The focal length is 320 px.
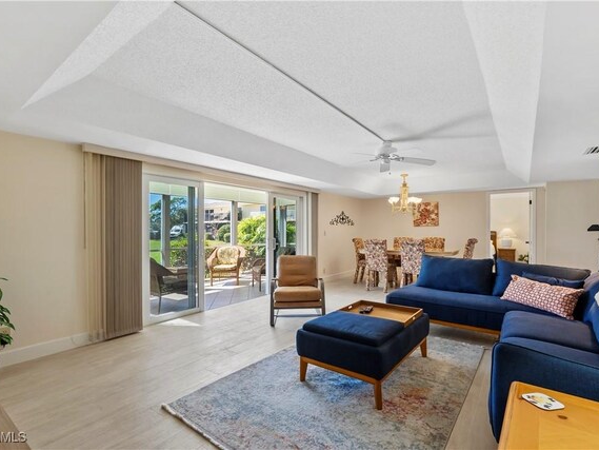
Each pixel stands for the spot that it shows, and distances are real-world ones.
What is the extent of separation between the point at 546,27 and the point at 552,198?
602 centimetres

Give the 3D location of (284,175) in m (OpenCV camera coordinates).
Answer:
(-0.24, -0.80, 5.16)

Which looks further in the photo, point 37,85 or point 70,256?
point 70,256

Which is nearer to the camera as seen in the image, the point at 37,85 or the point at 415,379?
the point at 37,85

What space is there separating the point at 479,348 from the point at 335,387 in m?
1.79

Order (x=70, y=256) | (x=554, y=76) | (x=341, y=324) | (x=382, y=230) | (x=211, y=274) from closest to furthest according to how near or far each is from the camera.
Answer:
(x=554, y=76), (x=341, y=324), (x=70, y=256), (x=211, y=274), (x=382, y=230)

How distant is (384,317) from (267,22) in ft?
8.36

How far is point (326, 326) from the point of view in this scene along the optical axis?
258cm

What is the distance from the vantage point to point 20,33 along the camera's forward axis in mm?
1448

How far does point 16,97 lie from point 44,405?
2169 millimetres

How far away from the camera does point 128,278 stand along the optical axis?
12.3 feet

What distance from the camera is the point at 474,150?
190 inches

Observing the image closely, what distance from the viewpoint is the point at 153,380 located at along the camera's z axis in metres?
2.62

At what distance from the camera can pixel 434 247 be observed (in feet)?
24.4

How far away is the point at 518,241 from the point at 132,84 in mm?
9954

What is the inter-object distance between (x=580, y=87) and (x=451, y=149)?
287 centimetres

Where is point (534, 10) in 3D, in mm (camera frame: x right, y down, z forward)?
(891, -817, 1247)

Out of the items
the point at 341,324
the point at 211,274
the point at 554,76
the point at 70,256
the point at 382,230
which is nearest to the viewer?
the point at 554,76

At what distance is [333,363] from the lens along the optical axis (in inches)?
96.3

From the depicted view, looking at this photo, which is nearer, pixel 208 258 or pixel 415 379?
pixel 415 379

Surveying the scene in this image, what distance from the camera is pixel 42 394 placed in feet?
7.82

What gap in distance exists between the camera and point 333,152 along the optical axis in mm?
5017

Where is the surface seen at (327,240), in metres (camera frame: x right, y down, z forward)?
(0.65, 0.37, 7.50)
